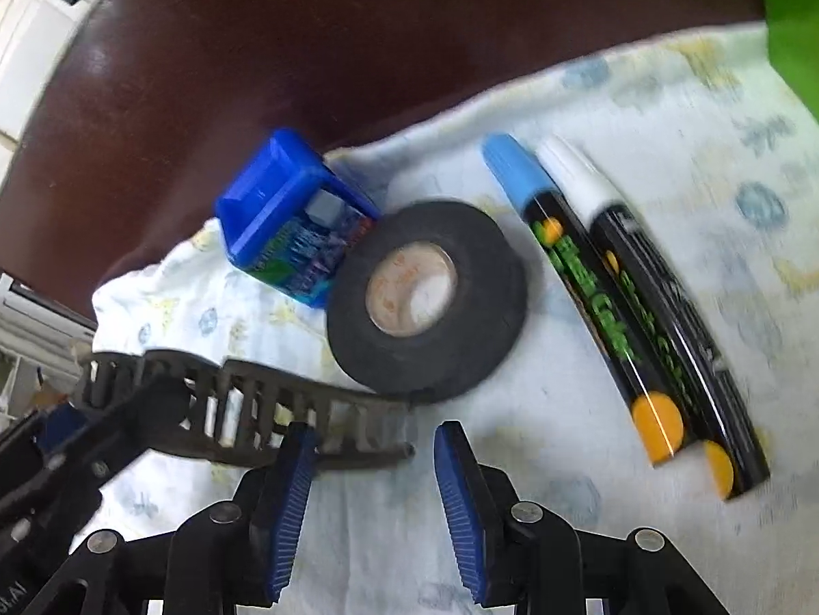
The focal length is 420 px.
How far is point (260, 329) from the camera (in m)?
0.218
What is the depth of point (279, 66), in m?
0.155
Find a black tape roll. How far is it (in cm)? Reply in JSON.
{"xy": [441, 362], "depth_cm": 12.8}
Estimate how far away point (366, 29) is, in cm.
13.8
